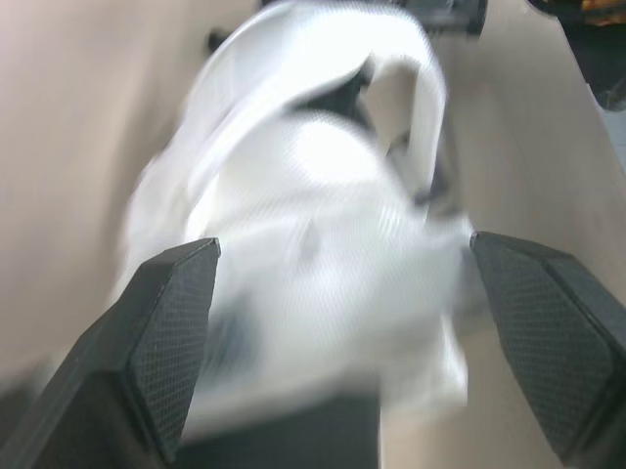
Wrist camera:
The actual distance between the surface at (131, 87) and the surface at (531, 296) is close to 23.2 cm.
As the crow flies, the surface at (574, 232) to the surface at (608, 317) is 16.5 cm.
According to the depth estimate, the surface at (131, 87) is 22.4 cm from the camera.
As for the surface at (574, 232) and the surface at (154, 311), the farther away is the surface at (574, 232).
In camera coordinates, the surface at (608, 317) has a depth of 6.1 cm.
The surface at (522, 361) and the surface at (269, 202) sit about 7.2 cm from each other.
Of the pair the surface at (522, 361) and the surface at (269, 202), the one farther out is the surface at (269, 202).
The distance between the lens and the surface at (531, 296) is 7.6 cm.
